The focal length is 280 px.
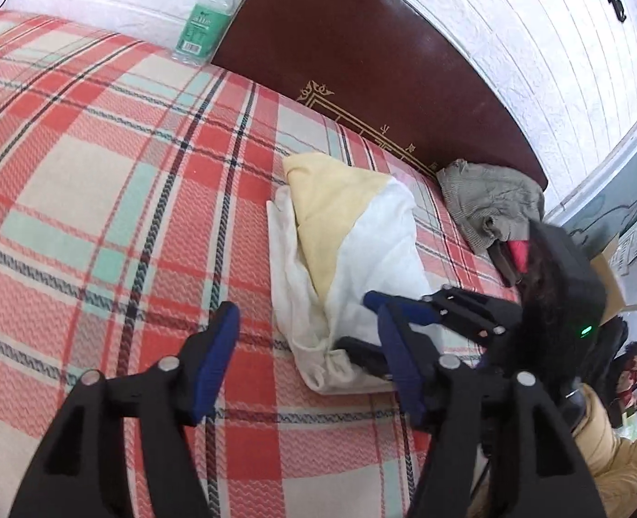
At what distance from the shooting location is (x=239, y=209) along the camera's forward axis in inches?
8.62

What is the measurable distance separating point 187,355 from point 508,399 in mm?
105

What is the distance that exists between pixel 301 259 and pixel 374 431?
14.2 cm

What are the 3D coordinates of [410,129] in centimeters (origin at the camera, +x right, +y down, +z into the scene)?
(16.4, -22.4, 44.4)

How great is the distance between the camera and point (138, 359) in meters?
0.12

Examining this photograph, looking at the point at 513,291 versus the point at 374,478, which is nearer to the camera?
the point at 374,478

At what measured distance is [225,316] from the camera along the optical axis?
10.6cm

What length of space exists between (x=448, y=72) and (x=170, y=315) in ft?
1.60

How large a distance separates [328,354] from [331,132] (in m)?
0.32

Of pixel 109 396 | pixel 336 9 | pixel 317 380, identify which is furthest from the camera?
pixel 336 9

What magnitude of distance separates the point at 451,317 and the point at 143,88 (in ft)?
1.18

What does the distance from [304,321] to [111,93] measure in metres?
0.28

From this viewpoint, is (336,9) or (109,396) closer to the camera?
(109,396)

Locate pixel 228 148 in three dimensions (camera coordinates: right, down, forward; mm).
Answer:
(-87, -106, 248)

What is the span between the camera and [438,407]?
0.222 feet

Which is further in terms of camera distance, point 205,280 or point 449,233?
point 449,233

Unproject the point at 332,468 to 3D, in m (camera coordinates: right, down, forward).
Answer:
(0.010, 0.132, 0.143)

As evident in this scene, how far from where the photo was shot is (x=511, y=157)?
0.50m

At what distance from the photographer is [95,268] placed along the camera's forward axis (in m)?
0.13

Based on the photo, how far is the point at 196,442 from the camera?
11.4 centimetres

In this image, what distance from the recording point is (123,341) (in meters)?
0.12

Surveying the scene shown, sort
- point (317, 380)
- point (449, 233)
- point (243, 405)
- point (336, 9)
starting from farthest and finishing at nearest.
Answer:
point (449, 233) > point (336, 9) > point (317, 380) > point (243, 405)

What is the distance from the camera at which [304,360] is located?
173 millimetres
